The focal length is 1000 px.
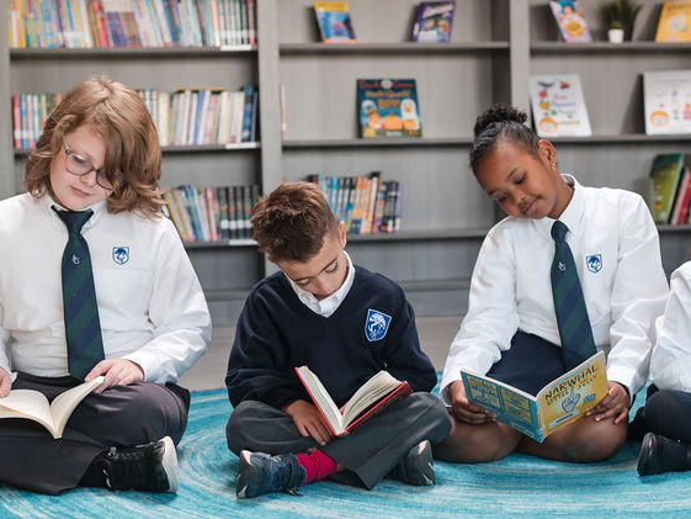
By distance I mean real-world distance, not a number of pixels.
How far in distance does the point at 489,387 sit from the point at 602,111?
311 centimetres

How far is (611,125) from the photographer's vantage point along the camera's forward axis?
185 inches

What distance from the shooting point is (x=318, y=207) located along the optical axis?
1.92 meters

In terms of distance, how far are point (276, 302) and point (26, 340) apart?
56cm

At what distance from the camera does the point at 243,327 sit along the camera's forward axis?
206 centimetres

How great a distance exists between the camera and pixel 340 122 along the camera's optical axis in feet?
14.6

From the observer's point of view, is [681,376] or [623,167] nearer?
[681,376]

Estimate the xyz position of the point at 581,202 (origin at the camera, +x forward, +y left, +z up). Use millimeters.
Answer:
(2278, -531, 128)

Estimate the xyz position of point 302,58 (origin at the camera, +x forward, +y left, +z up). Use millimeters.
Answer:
(4410, 192, 892)

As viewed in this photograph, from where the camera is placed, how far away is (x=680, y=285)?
2083 mm

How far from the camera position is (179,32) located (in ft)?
13.4

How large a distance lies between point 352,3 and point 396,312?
269 cm

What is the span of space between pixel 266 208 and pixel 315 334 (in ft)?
0.92

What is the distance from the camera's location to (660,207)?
15.2 feet

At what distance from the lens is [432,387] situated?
2.08m

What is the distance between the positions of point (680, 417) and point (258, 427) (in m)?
0.83

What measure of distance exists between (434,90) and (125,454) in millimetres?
2960

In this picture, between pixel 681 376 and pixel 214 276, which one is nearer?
pixel 681 376

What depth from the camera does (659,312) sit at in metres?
2.22

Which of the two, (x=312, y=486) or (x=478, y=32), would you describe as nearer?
(x=312, y=486)

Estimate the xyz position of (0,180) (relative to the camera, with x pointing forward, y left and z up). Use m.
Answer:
(3.95, 1.38, 0.32)
